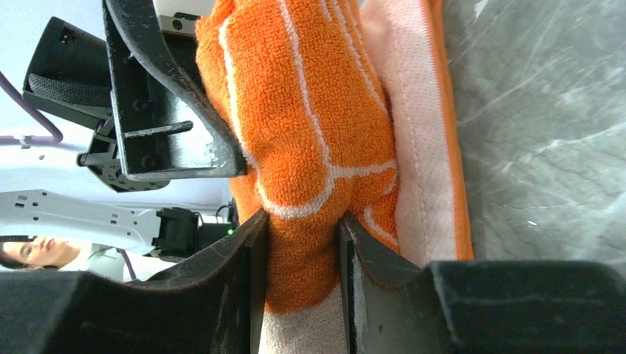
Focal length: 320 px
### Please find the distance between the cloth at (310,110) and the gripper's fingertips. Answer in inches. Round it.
2

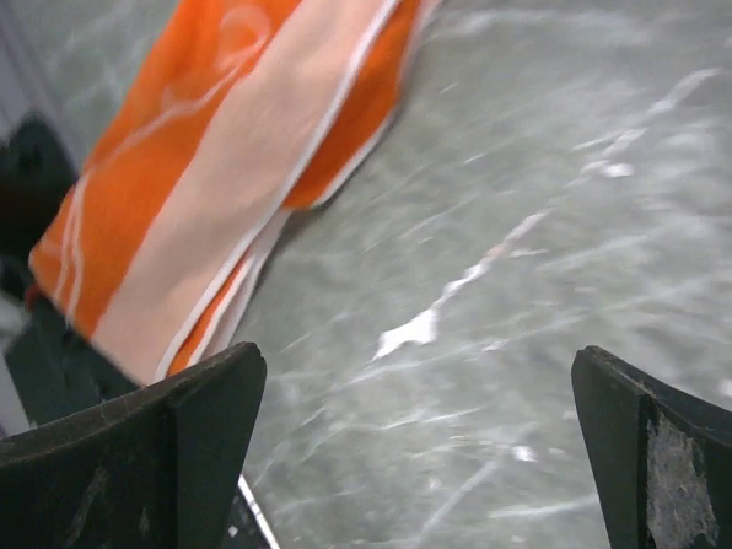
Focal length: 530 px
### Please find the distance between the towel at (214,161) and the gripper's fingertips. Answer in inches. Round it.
7

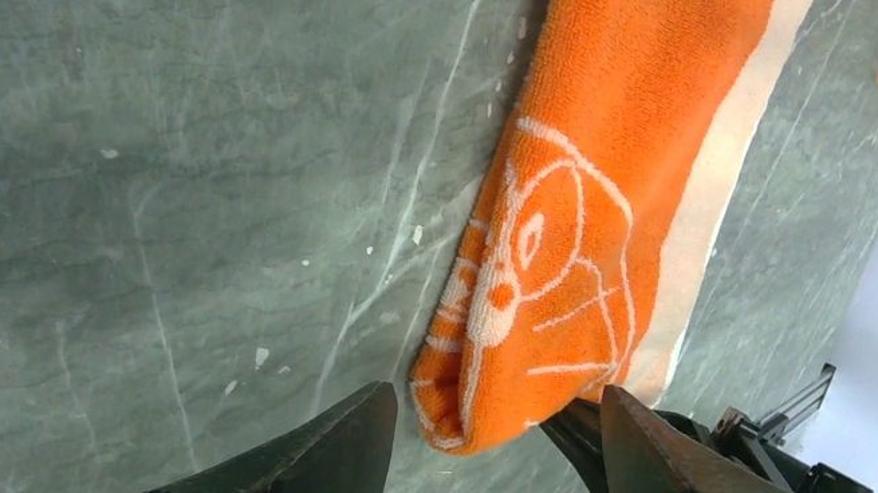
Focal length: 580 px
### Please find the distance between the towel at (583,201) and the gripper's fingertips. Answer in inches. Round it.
4

